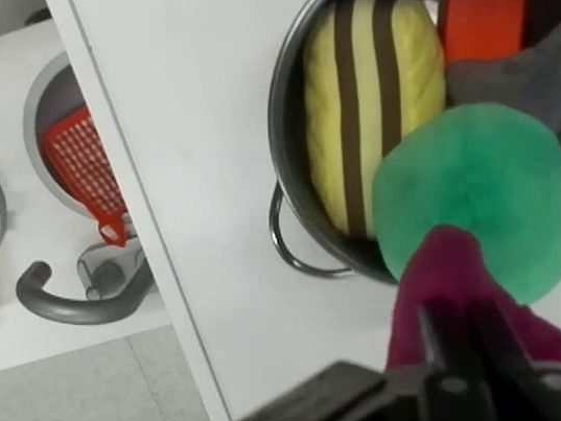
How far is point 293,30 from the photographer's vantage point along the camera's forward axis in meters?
0.25

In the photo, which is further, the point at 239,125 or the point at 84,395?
the point at 84,395

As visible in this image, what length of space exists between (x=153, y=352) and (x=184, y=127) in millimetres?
984

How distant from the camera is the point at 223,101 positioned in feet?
1.05

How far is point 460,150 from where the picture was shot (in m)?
0.22

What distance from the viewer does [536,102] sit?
0.835ft

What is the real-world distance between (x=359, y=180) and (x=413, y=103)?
0.105 ft

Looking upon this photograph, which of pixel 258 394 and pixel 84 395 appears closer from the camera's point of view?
pixel 258 394

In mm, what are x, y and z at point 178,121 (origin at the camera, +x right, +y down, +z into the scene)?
(-42, -36, 323)

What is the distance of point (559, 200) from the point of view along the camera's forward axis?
0.22 m

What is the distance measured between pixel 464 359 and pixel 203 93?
8.19 inches

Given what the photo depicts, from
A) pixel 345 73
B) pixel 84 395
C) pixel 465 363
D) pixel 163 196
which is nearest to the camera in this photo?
pixel 465 363

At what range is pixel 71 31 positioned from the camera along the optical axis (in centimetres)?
31.6

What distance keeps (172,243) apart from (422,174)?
0.471 feet

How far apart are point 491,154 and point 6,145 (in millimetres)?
598

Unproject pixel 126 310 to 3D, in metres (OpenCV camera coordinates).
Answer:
(-0.121, 0.080, 0.614)

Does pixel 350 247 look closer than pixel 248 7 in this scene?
Yes

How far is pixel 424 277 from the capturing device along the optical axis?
18.0cm

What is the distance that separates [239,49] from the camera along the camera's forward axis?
1.027ft

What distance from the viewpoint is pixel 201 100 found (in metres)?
0.32

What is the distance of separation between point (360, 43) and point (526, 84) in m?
0.06

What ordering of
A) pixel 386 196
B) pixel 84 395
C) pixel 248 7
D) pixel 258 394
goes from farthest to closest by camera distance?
1. pixel 84 395
2. pixel 258 394
3. pixel 248 7
4. pixel 386 196

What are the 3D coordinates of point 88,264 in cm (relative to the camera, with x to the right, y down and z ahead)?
(-18.0, 5.2, 73.4)
